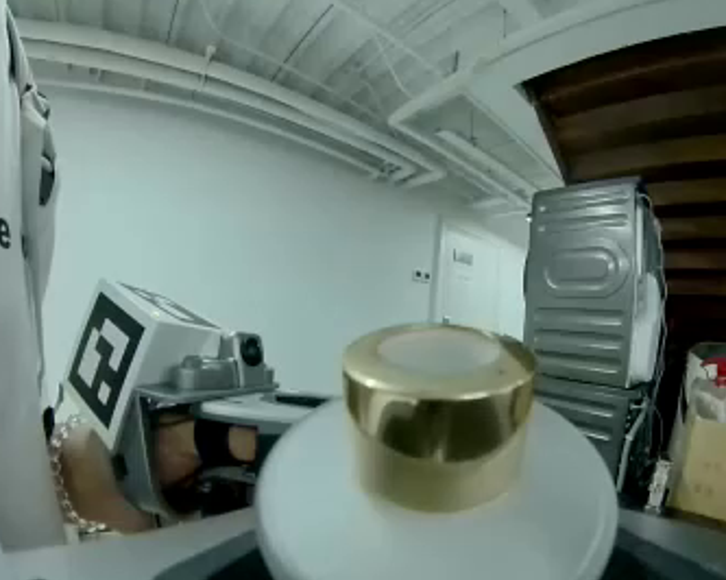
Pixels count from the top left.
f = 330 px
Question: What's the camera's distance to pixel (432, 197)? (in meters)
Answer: 3.03 m

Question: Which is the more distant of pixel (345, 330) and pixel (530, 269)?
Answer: Pixel (345, 330)

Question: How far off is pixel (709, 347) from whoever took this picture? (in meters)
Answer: 1.07 m

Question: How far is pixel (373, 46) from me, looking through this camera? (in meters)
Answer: 1.76 m

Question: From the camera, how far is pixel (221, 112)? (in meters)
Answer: 1.96 m

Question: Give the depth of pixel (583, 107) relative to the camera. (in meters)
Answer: 1.55 m

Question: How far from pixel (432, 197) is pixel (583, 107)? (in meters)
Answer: 1.60 m

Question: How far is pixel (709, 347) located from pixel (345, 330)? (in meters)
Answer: 2.32 m

